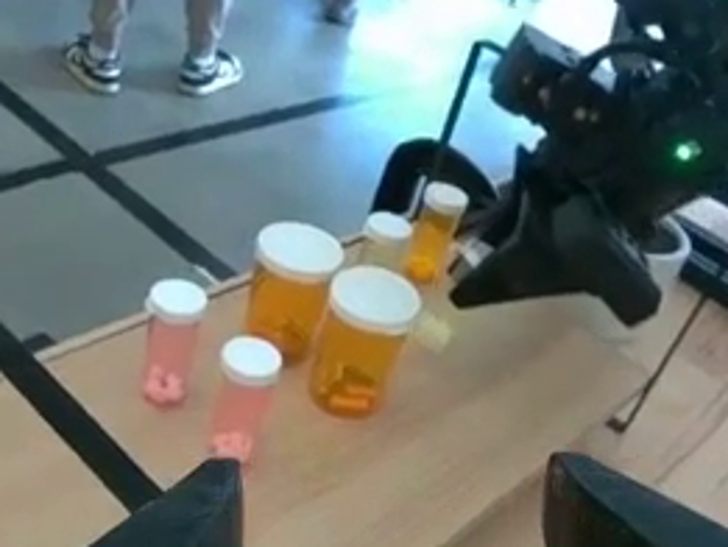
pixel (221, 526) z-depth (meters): 0.09
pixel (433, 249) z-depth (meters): 0.58
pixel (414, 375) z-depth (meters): 0.51
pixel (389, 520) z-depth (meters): 0.42
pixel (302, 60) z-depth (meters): 3.14
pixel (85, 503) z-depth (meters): 0.37
